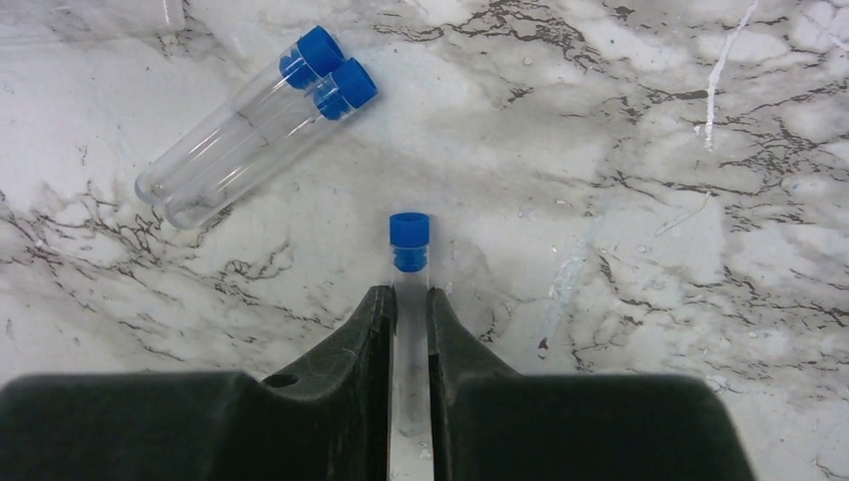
> What's the overall length of the blue cap at [316, 52]? Use a full sentence.
Based on the photo, the length of the blue cap at [316, 52] is estimated at 0.7 inches.
> How far away from the viewer does the blue cap at [316, 52] sit? Use a full sentence.
The estimated depth of the blue cap at [316, 52] from the camera is 4.9 inches.
